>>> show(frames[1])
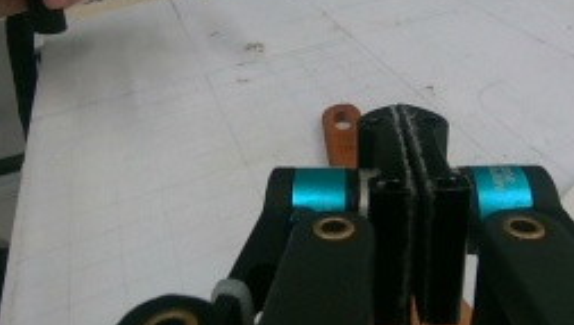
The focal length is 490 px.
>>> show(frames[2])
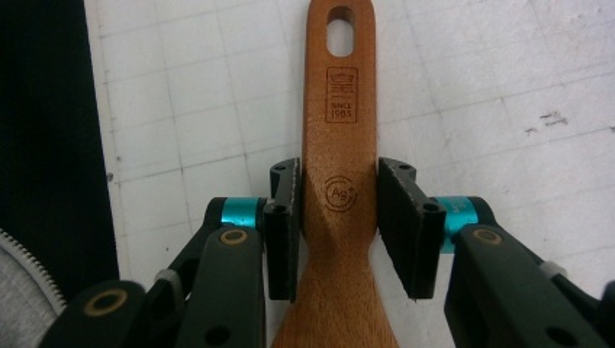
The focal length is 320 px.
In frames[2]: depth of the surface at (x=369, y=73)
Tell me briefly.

That's 9.3 centimeters.

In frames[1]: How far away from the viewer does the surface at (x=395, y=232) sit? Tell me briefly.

7.4 centimeters, roughly.

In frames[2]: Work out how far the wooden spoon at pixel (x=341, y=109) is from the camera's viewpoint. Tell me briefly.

It's roughly 9.2 centimeters from the lens.

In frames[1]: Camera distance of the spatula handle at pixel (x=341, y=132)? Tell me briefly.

Looks like 28.4 centimeters.

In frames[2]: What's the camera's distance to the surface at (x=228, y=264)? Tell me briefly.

6.2 centimeters or so.

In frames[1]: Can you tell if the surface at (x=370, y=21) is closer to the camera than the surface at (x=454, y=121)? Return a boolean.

false

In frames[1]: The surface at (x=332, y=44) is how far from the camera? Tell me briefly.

Somewhere near 40.2 centimeters.

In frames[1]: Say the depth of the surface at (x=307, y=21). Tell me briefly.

44.9 centimeters or so.

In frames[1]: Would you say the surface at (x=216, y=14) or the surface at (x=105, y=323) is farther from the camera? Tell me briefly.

The farther one is the surface at (x=216, y=14).

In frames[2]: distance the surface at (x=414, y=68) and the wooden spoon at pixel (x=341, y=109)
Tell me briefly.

My estimate is 4.1 centimeters.

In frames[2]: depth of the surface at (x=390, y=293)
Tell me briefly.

It's 10.4 centimeters away.

